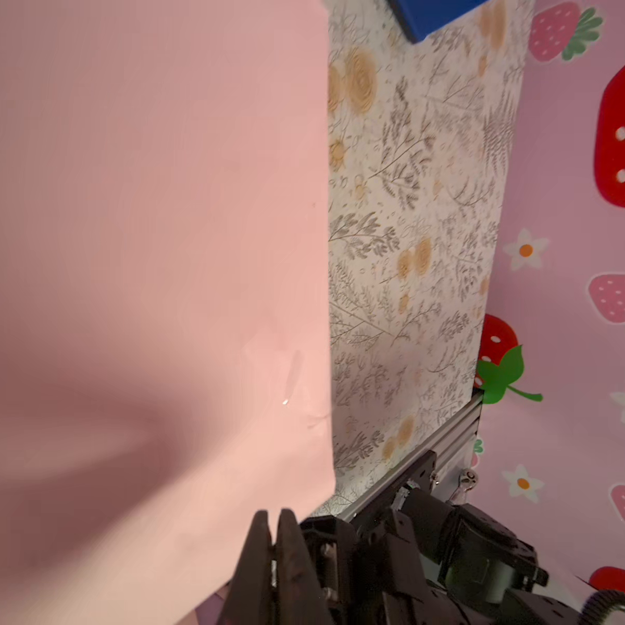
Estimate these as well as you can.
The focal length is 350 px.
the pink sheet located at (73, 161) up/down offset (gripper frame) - 3.3 in up
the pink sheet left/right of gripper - left
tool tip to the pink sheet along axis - 0.9 in
